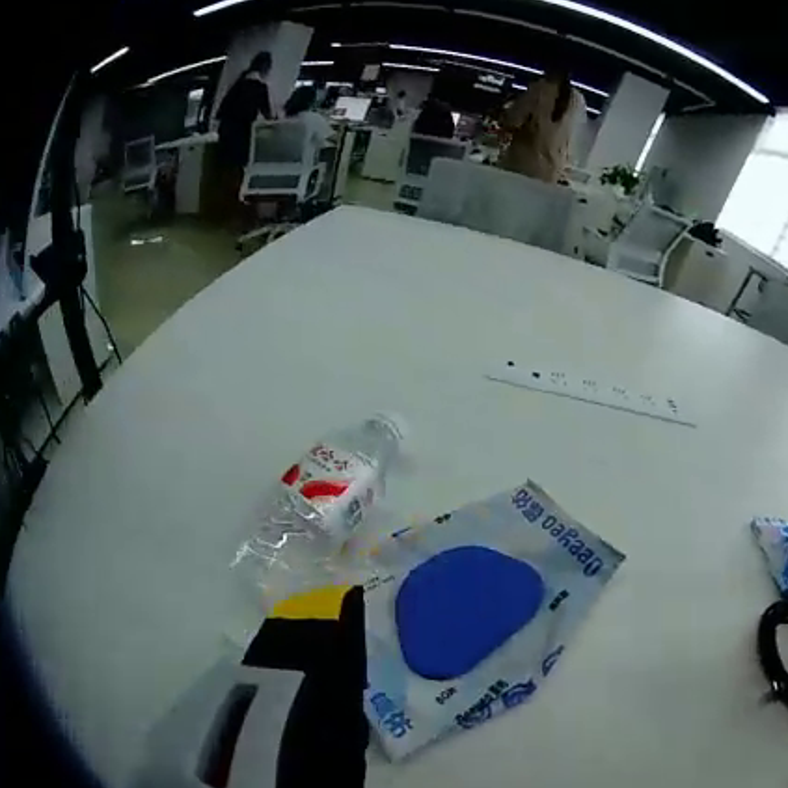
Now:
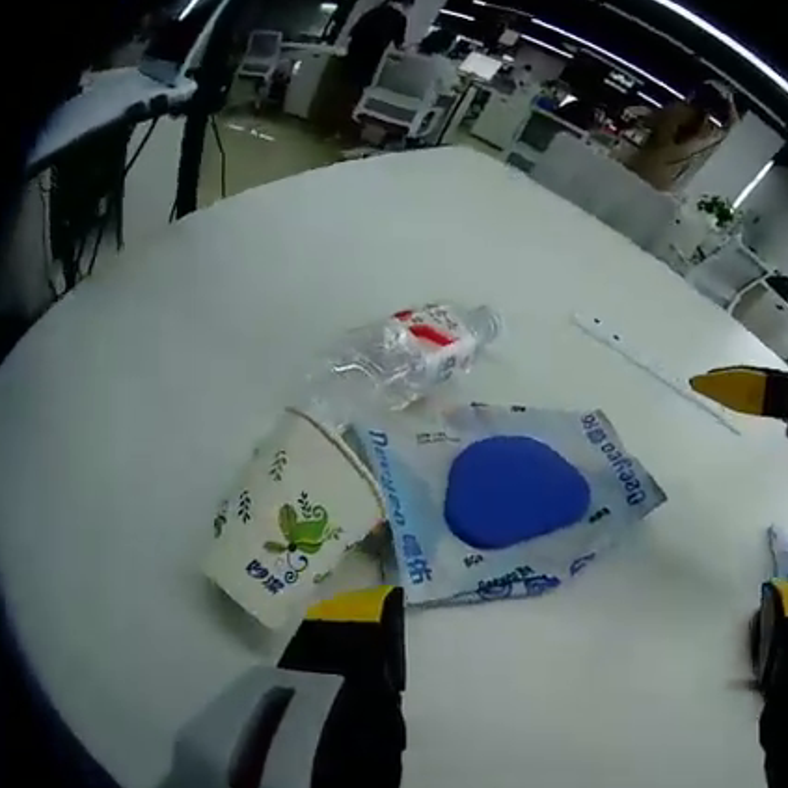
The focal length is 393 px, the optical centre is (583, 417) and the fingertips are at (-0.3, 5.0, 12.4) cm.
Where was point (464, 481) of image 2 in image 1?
[412, 618]
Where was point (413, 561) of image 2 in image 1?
[390, 717]
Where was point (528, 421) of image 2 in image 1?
[456, 528]
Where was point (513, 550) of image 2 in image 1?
[481, 668]
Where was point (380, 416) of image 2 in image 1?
[314, 576]
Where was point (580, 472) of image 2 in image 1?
[525, 561]
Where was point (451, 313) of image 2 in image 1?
[339, 451]
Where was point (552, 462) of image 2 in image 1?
[493, 562]
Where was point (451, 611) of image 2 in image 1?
[434, 751]
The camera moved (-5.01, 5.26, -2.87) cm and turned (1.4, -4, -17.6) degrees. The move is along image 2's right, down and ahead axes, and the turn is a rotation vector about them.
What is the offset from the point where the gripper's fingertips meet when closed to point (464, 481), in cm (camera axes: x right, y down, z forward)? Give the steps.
Match in image 1: (412, 618)
Lens distortion: too large to triangulate
Depth ≈ 23.1 cm
Right of the camera ≈ -7.3 cm
Down from the camera ≈ 3.9 cm
Offset = (right, down, depth) - fingertips = (-7.3, 3.9, 23.1) - (-0.3, 5.0, 12.4) = (-7.0, -1.1, 10.7) cm
Would the fingertips close on that exact spot? no
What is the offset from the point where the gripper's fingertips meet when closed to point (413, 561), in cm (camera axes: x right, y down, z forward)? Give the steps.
Match in image 1: (390, 717)
Lens distortion: too large to triangulate
Depth ≈ 17.8 cm
Right of the camera ≈ -8.7 cm
Down from the camera ≈ 7.4 cm
Offset = (right, down, depth) - fingertips = (-8.7, 7.4, 17.8) - (-0.3, 5.0, 12.4) = (-8.4, 2.4, 5.4) cm
Would the fingertips close on that exact spot? no
